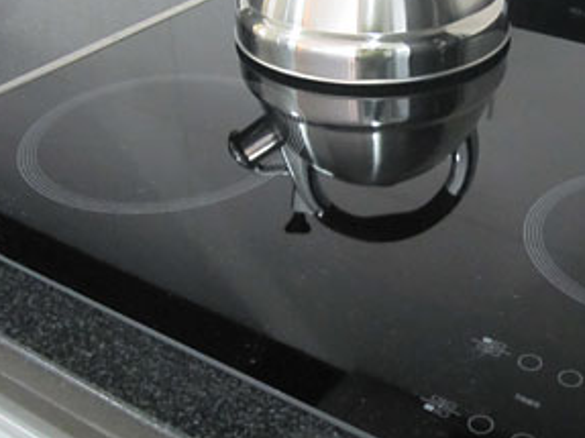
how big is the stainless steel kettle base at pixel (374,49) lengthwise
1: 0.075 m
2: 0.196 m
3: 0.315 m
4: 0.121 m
2
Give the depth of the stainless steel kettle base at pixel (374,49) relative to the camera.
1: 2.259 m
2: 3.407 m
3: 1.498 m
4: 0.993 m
4
